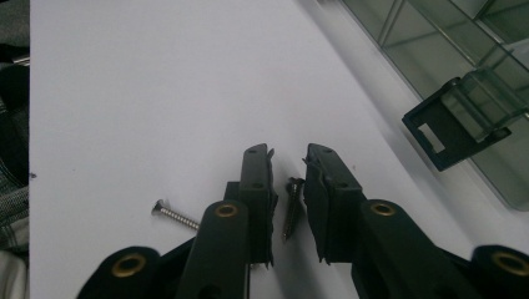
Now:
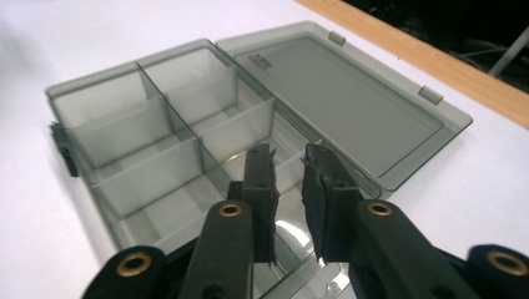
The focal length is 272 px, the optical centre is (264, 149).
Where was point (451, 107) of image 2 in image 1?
out of view
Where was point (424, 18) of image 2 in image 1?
out of view
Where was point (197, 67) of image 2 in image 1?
out of view
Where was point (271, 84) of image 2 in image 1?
out of view
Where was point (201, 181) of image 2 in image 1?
[474, 27]
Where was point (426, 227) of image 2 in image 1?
out of view
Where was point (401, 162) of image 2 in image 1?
out of view
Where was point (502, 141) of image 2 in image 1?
out of view
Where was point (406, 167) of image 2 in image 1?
out of view
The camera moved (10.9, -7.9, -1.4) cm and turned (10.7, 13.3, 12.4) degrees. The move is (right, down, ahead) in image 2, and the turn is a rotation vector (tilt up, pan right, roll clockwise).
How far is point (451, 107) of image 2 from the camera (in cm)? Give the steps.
Same point in image 1: out of view, so can't triangulate
Depth by eye ≈ 25.2 cm
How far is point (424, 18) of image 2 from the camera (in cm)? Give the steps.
Same point in image 1: out of view, so can't triangulate
Depth by eye ≈ 153.6 cm
